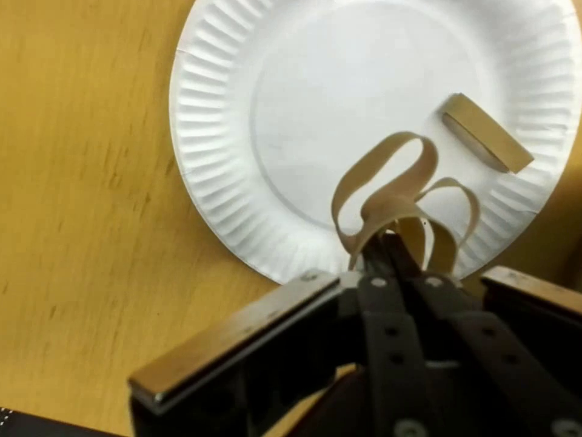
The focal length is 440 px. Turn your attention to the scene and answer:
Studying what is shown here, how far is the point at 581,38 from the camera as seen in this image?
221mm

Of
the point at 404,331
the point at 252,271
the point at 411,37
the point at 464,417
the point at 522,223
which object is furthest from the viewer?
the point at 252,271

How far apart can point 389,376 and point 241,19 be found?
20.5 cm

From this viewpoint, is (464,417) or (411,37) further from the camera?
(411,37)

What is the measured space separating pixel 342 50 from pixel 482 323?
0.592 feet

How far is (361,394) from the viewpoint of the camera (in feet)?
0.305

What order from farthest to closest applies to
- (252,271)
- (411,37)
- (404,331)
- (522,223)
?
(252,271)
(522,223)
(411,37)
(404,331)

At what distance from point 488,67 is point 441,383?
20.5cm

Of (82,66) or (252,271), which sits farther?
(252,271)

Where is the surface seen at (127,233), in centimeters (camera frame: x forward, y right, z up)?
(29.4, -10.6, -1.0)

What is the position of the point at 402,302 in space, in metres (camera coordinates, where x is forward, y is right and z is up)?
(0.118, 0.030, -0.022)

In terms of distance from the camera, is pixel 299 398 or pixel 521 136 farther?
pixel 521 136

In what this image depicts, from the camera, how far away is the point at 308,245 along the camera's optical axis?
0.285 m

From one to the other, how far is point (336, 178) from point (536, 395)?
0.198 meters

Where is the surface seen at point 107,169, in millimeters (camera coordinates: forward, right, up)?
(277, -113, 30)

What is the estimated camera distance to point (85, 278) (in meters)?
0.309

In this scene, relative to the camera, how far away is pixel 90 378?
13.55 inches

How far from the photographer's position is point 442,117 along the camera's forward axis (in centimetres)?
25.0

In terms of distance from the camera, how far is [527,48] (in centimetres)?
22.8

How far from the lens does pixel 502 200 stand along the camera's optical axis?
262 mm

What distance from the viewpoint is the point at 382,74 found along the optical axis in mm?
244

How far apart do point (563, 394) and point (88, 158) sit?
270mm

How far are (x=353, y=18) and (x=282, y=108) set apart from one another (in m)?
0.061
